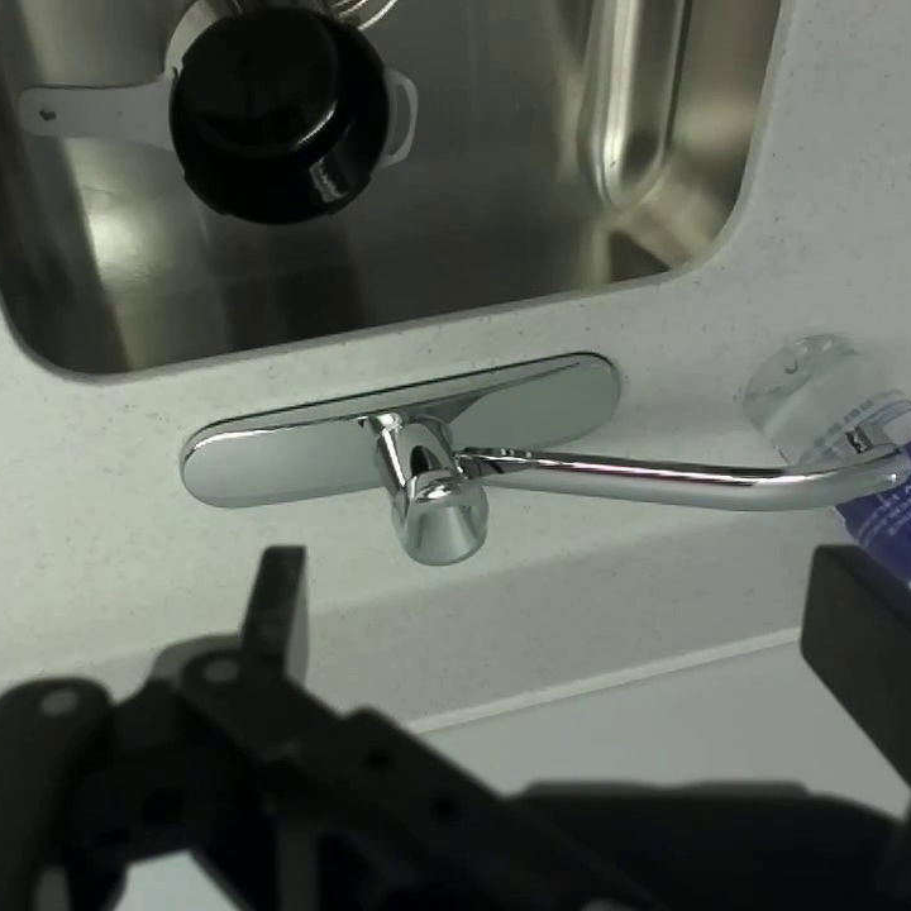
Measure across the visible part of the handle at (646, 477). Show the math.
Physical size ≈ 19.4 cm
Edges: (496, 485), (909, 465)
Size in the image = √((909 − 496)² + (485 − 465)²) = 413 px
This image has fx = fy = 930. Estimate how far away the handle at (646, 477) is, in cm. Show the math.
Depth = focal length × physical size ÷ size in the image = 930 × 19.4 ÷ 413 = 43.7 cm
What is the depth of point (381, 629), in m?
0.602
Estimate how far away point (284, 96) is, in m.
0.535
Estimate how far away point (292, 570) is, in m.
0.146
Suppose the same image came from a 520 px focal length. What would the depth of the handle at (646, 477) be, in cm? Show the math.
Depth = focal length × physical size ÷ size in the image = 520 × 19.4 ÷ 413 = 24.4 cm
